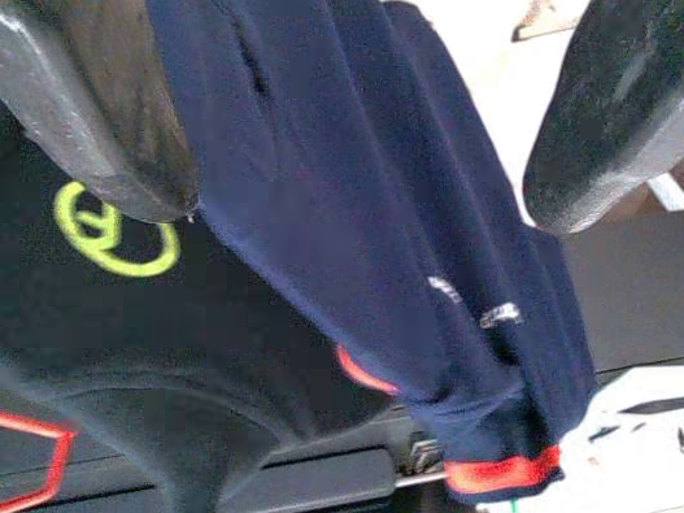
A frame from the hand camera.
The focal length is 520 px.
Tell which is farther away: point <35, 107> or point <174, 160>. point <174, 160>
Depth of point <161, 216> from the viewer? 96 millimetres
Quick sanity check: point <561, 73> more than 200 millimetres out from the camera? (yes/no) no
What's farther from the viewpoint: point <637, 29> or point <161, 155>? point <161, 155>
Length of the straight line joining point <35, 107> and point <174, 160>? 32 millimetres
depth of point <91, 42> 62 millimetres
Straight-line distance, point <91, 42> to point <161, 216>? 39 millimetres
